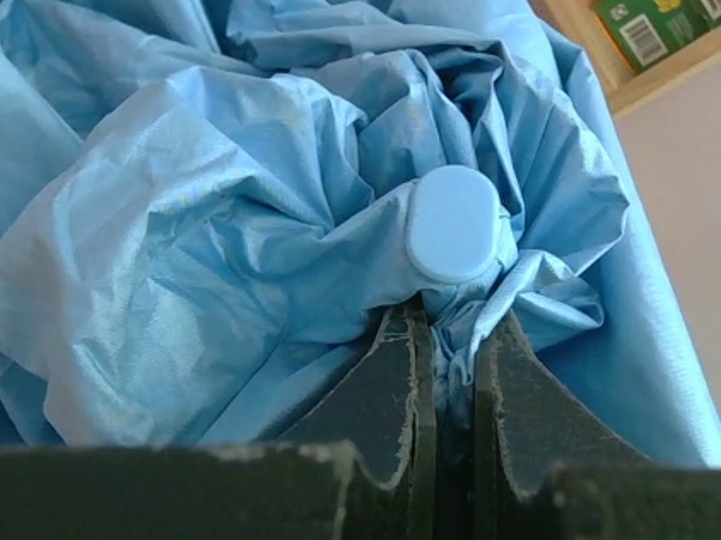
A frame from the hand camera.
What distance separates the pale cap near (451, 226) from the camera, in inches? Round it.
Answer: 5 in
